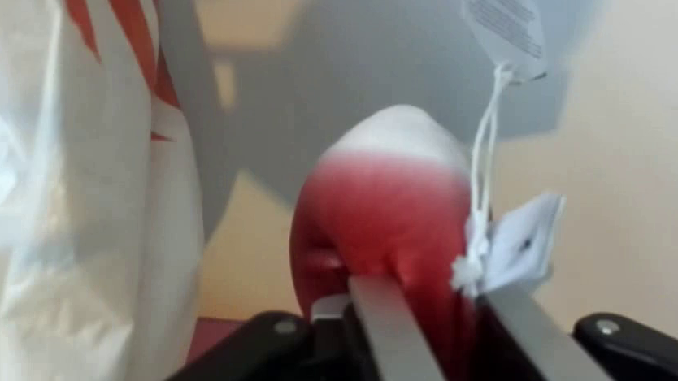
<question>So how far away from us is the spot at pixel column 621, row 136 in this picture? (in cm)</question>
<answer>28</answer>
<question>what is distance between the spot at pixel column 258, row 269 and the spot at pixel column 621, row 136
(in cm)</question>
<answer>20</answer>
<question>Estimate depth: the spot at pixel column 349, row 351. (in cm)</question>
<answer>12</answer>
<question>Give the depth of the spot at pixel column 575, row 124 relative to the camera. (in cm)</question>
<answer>28</answer>
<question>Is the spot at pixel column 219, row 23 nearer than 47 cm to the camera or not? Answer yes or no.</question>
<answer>Yes</answer>
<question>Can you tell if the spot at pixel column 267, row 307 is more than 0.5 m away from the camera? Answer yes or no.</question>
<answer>No</answer>
